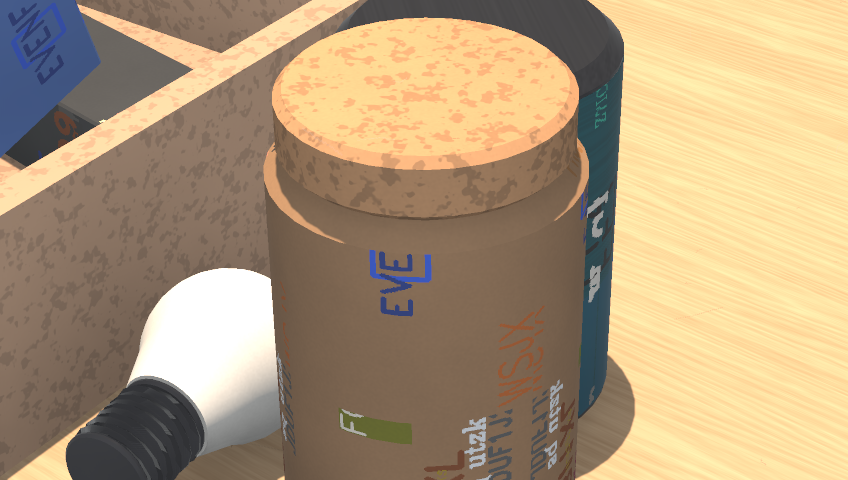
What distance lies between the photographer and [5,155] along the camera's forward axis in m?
0.62

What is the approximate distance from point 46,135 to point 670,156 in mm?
209

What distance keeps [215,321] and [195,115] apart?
0.07 m

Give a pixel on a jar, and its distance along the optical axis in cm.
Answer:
[427,255], 36.4 cm

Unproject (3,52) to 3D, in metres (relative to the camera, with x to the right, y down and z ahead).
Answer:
(-0.114, -0.051, 0.492)

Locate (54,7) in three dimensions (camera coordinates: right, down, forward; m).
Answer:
(-0.101, -0.064, 0.498)

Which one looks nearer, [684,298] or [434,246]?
[434,246]

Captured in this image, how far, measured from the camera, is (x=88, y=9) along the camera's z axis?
71.3 cm

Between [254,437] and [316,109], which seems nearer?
[316,109]

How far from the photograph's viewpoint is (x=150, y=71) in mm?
595

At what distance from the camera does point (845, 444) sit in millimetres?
492

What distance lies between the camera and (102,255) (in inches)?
19.33

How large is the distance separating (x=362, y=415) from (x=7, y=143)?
17.9cm

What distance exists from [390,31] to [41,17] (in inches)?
5.35

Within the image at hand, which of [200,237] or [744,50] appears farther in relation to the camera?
[744,50]

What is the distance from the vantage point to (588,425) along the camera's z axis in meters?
0.50

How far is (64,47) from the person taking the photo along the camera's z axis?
513 millimetres

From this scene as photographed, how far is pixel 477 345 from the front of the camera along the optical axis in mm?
378
